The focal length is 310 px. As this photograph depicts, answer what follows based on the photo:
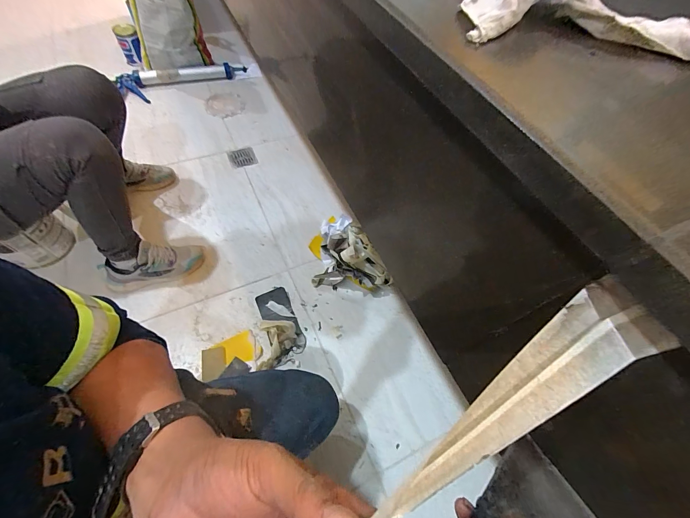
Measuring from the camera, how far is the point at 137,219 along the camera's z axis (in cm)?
101.7

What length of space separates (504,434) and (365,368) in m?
0.763

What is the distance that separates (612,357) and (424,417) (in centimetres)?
75.9

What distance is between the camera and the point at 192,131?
1.283 m

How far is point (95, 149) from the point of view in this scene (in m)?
0.589

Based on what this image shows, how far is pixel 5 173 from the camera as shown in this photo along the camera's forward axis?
1.881 feet

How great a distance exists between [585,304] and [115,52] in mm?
1989

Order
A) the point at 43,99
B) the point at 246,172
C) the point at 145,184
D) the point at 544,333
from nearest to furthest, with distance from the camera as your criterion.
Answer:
the point at 544,333, the point at 43,99, the point at 145,184, the point at 246,172

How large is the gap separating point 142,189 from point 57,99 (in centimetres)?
38.1

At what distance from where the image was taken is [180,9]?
3.786 feet

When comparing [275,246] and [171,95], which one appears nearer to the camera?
[275,246]

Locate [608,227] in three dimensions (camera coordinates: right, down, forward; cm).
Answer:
(9.9, -1.2, 11.6)

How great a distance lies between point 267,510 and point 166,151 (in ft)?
4.364

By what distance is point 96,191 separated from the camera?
63.3 centimetres

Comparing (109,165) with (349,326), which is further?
(349,326)

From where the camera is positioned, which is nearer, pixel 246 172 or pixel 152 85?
pixel 246 172

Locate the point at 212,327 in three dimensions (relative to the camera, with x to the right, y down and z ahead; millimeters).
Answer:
(-379, 195, 880)

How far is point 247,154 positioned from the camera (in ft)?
4.083

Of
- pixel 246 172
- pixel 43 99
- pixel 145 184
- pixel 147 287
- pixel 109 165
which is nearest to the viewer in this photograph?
pixel 109 165

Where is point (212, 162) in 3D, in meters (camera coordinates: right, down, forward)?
(-0.514, -0.374, 1.194)

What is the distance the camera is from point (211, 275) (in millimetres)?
959

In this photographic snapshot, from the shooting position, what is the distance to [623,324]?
5.05 inches

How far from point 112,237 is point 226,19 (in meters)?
1.395
